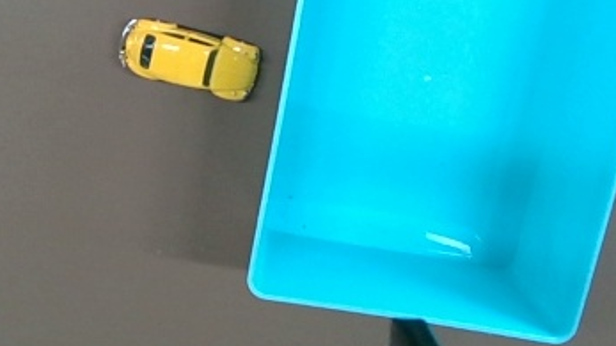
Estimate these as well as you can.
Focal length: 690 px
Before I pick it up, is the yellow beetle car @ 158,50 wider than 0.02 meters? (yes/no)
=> yes
